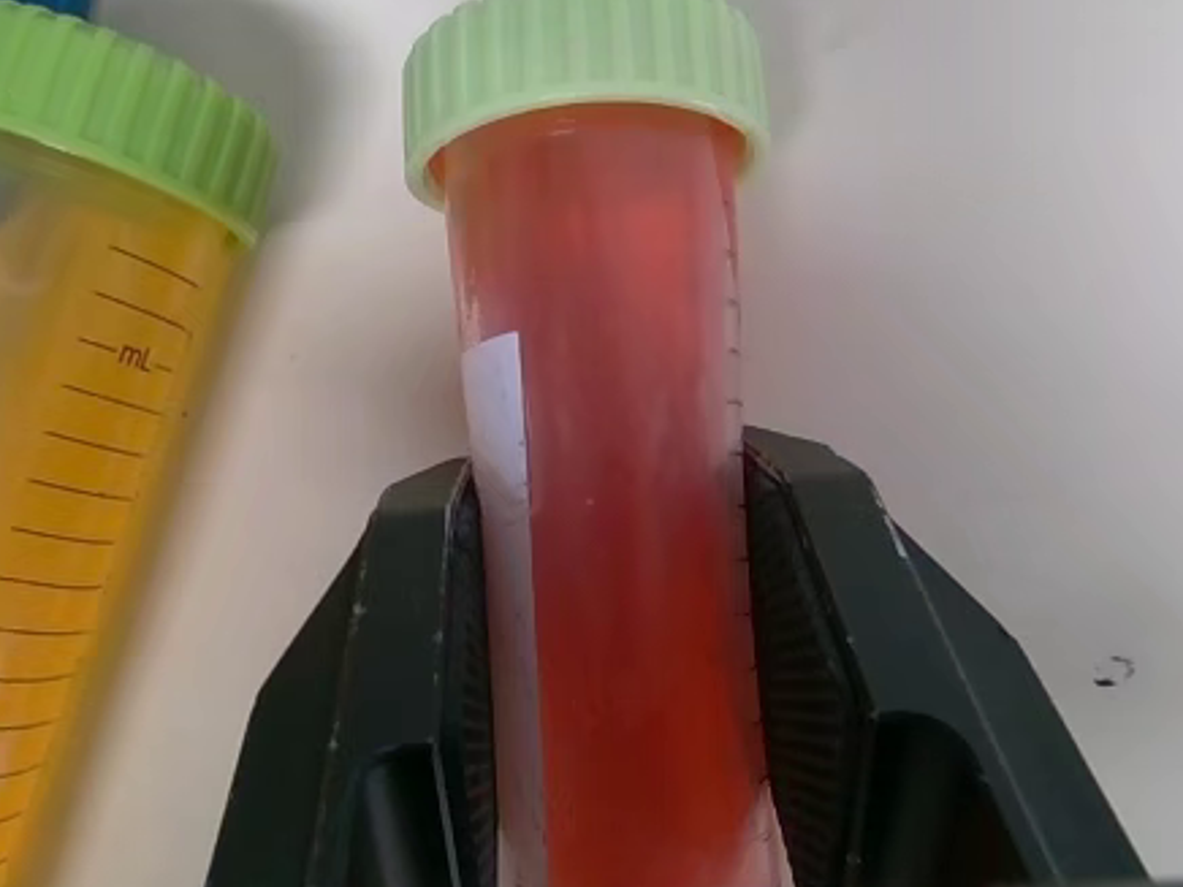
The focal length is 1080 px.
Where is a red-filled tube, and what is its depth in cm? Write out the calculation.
Pixel: (590, 210)
Endpoints: (488, 525), (742, 511)
Span in pixels = √((742 - 488)² + (525 - 511)²) = 254 px
True span ≈ 2.1 cm
Distance = focal length × true span / span in pixels = 1080 × 2.1 / 254 = 8.9 cm
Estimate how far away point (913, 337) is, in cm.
11.2
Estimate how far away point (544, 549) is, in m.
0.088
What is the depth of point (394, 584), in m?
0.078
